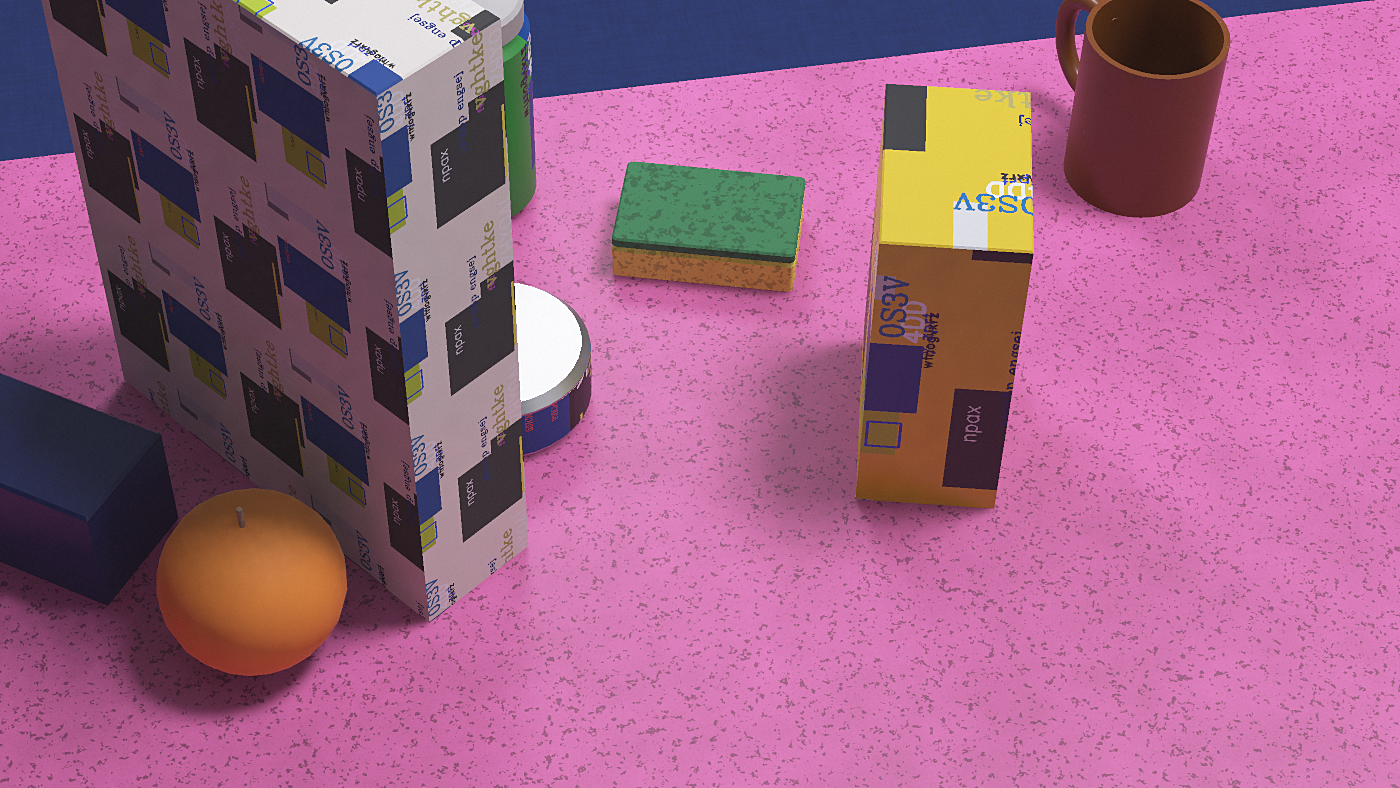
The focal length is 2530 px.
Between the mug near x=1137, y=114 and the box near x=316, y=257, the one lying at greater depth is the mug.
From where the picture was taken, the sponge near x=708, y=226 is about 119.3 centimeters away.
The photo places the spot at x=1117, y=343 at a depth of 118.0 centimeters.
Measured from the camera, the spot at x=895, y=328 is 103.2 centimeters away.
